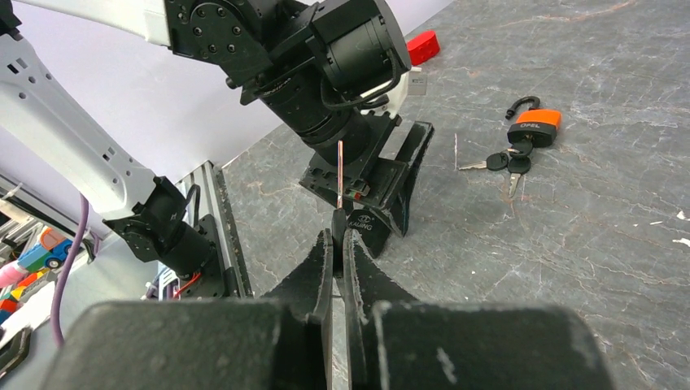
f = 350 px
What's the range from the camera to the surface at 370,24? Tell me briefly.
The surface at 370,24 has a depth from the camera of 0.232 m.
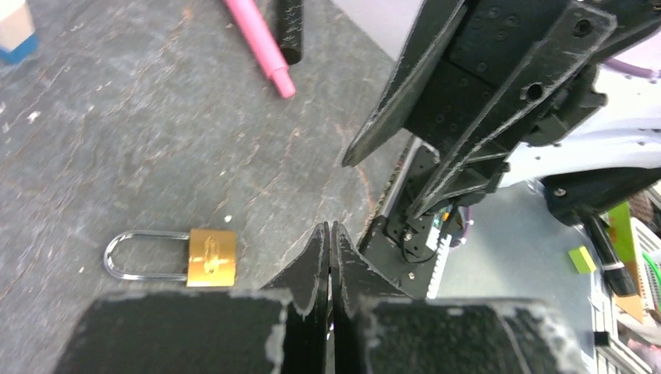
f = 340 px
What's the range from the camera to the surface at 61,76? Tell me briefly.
The surface at 61,76 has a depth from the camera of 0.341 m.
